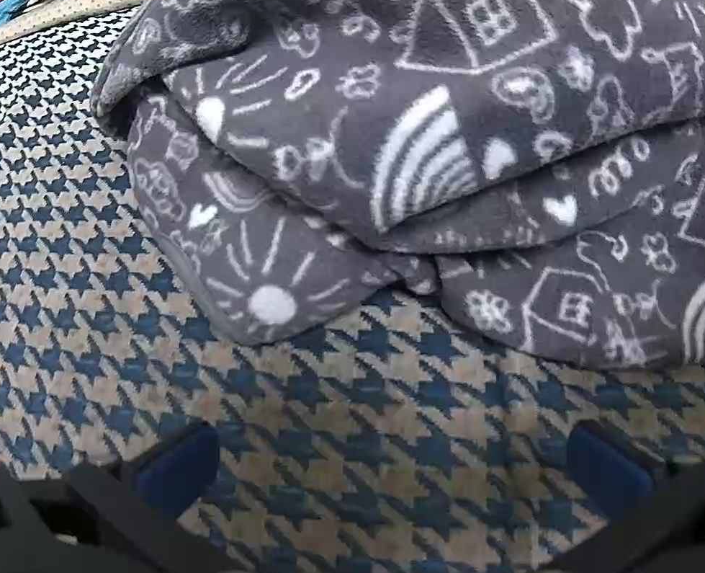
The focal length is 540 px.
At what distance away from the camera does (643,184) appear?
0.570 ft

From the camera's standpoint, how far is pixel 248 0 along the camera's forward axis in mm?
173

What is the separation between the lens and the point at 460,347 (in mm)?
190

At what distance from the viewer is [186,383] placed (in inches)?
7.79

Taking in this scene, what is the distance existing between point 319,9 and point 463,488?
6.64 inches

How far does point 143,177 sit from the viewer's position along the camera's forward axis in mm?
224

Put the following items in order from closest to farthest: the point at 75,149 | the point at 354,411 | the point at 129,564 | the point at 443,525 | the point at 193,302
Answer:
1. the point at 129,564
2. the point at 443,525
3. the point at 354,411
4. the point at 193,302
5. the point at 75,149

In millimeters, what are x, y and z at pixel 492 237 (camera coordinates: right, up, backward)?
(47, 17, -176)

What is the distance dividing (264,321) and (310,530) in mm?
79

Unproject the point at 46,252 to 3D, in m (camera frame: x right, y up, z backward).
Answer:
(-0.160, 0.018, -0.248)

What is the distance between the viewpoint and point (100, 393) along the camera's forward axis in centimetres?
20.0

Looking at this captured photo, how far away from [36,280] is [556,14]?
257mm

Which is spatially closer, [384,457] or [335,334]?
[384,457]

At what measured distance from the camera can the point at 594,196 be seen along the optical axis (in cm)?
17.3

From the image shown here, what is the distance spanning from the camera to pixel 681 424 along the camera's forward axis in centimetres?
16.0

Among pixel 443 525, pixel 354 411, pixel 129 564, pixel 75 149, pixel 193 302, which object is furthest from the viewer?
pixel 75 149

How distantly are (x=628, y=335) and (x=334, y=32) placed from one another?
0.147m

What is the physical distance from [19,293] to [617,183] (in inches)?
10.77

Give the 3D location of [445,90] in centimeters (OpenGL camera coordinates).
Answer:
(2.8, 6.2, -15.9)

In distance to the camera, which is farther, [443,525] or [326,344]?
[326,344]

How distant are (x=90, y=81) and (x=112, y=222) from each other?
6.32 inches

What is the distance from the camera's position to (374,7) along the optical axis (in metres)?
0.163

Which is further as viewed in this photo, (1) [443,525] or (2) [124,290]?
(2) [124,290]
